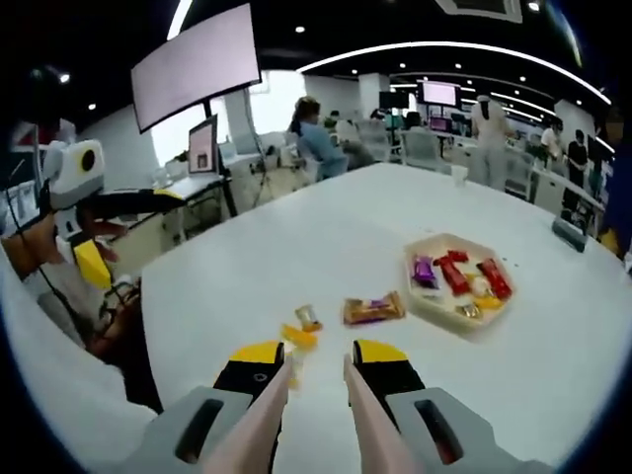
[request] Tell me the distance from the camera to the brown-purple candy at column 373, row 309.
[reply] About 10.1 in from the camera.
[request] Quick sanity check: the small candy at column 309, row 318 more than 5 in out from the camera?
[reply] Yes.
[request] What distance separates pixel column 419, row 281 from the small candy at column 309, row 318?
[reply] ~6.6 in
[request] Which is at less depth: pixel column 471, row 205 or pixel column 206, row 135?
[reply] Pixel column 471, row 205 is in front.
[request] camera to the yellow-wrapped candy at column 298, row 336 distance pls
[reply] It's 9.4 in away.
